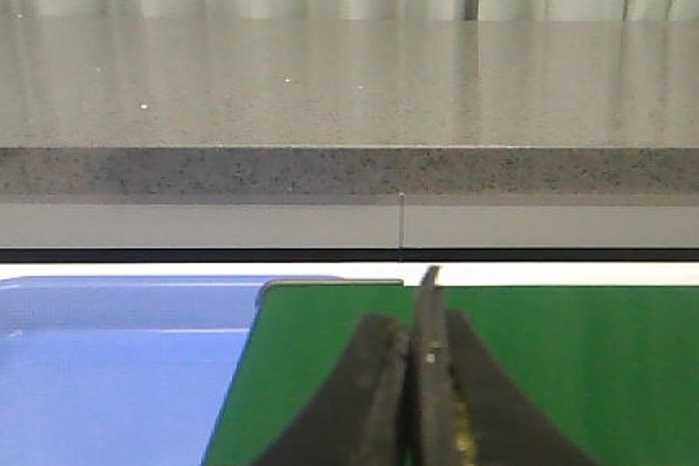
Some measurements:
[INFO] fingers to the blue tray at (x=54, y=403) forward along the gripper's axis: 276 mm
[INFO] the blue tray side-to-side offset relative to the gripper: left 190 mm
